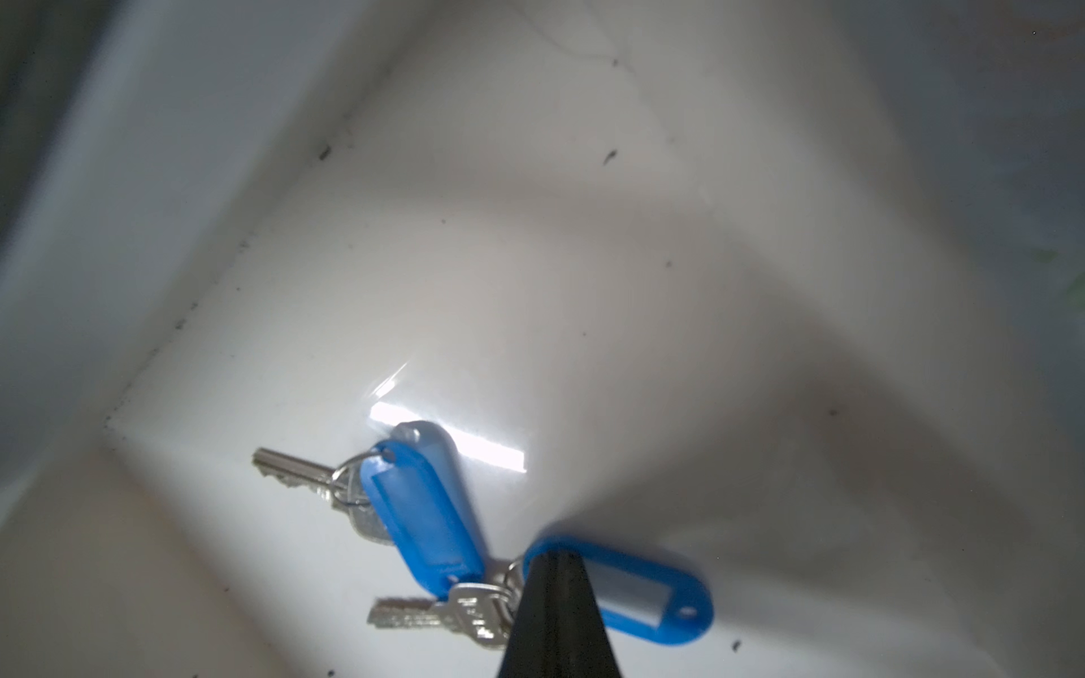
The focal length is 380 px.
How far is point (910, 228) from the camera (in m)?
0.071
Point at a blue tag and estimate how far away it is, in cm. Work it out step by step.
Location: (401, 481)
Opposite edges: (379, 443), (456, 582)
Size in the image = sqrt((456 - 379)**2 + (582 - 443)**2) = 159 px
Physical size ~ 4.2 cm
Depth = focal length * physical size / size in the image = 380 * 4.2 / 159 = 10.0 cm
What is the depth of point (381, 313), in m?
0.093
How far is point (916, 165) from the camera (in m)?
0.068
